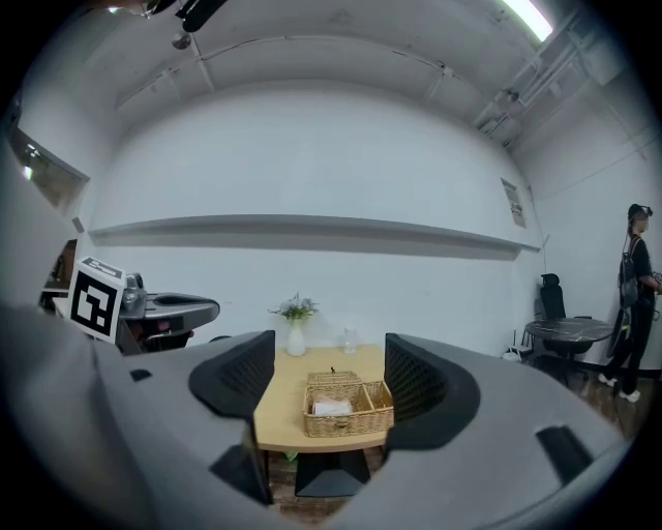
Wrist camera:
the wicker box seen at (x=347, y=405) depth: 33.7 cm.
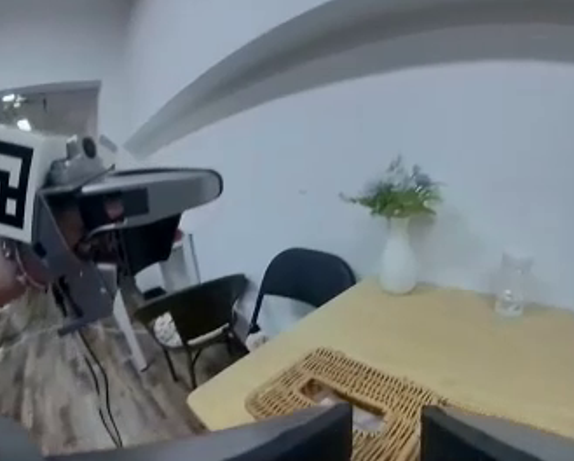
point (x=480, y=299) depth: 50.2 cm.
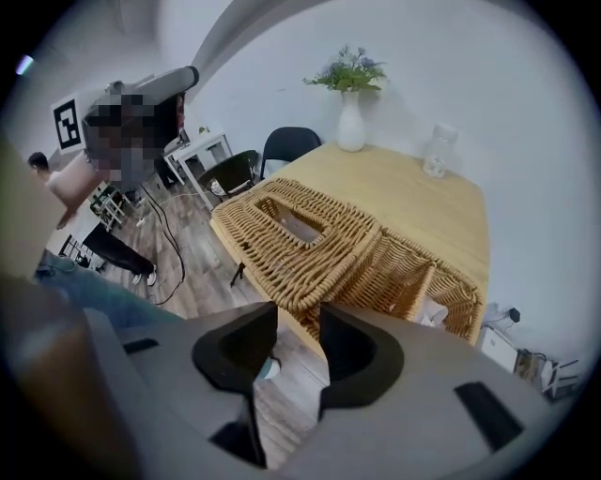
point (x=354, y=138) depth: 40.8 cm.
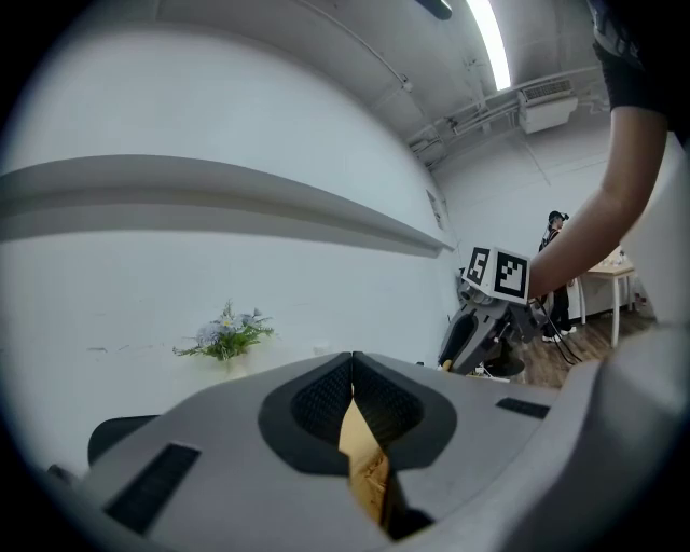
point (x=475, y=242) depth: 213.6 cm.
